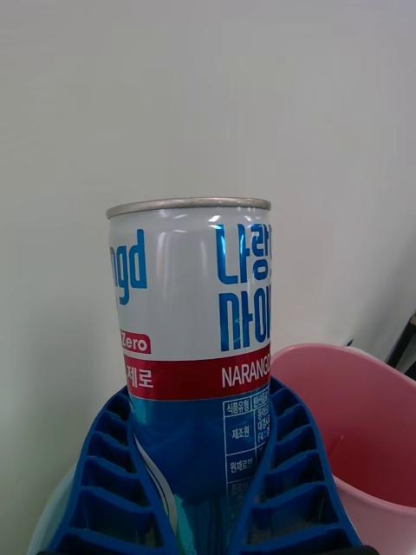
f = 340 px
What's the length of the vector from the can near (x=195, y=347) to the spot at (x=12, y=401)? Around 216mm.
For the can near (x=195, y=347) and the spot at (x=12, y=401), whose distance to the camera is larger? The spot at (x=12, y=401).
Looking at this photo, what's the depth of the spot at (x=149, y=379)? Around 94mm.
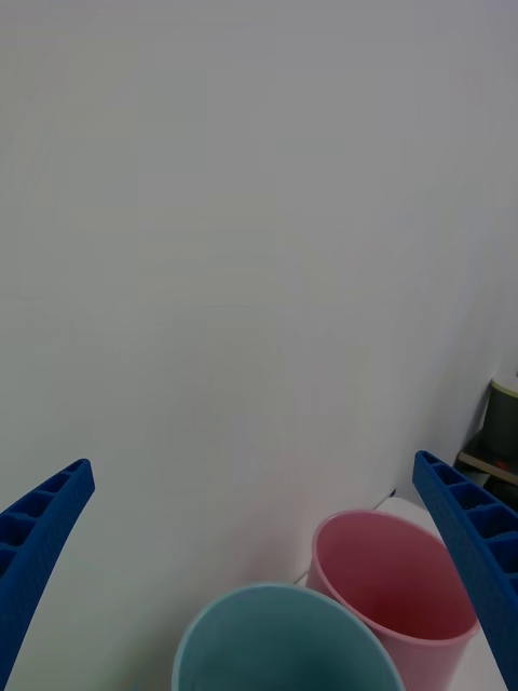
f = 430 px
What's the length of the vector from the pale wall near (x=248, y=238) to the blue bin near (x=283, y=642)? Around 362mm.
For the spot at (x=75, y=310) and the spot at (x=174, y=547), whose distance to the camera is larger? The spot at (x=174, y=547).
Looking at this photo, what's the depth of the pale wall near (x=248, y=238)? Around 363mm.
